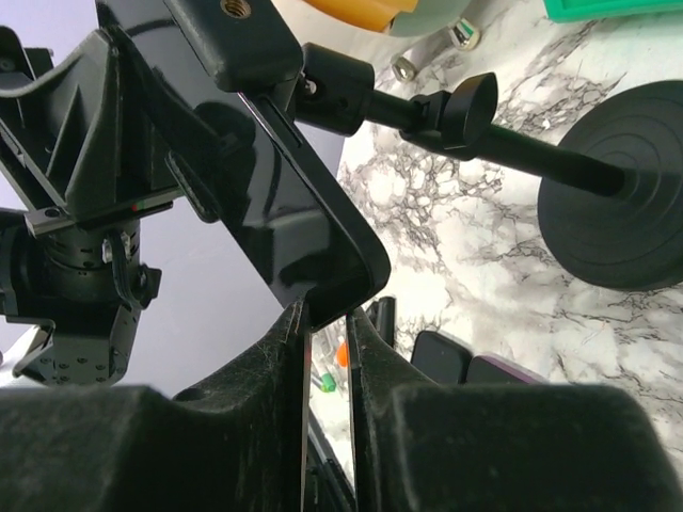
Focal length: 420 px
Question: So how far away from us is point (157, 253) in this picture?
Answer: ~712 millimetres

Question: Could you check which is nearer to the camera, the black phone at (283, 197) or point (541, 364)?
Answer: the black phone at (283, 197)

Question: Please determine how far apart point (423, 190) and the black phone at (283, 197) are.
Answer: ~334 millimetres

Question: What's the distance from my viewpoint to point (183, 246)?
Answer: ~723 millimetres

